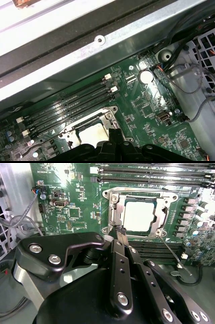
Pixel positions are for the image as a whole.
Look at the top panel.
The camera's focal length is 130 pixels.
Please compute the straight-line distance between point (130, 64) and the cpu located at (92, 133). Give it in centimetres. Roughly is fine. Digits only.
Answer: 12
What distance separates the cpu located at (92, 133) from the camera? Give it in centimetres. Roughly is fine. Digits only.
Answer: 20
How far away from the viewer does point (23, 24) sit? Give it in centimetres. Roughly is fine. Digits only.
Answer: 23
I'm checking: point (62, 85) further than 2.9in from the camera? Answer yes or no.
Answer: yes
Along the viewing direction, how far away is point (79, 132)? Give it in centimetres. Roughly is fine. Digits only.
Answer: 20
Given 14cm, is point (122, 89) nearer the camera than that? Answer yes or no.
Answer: no
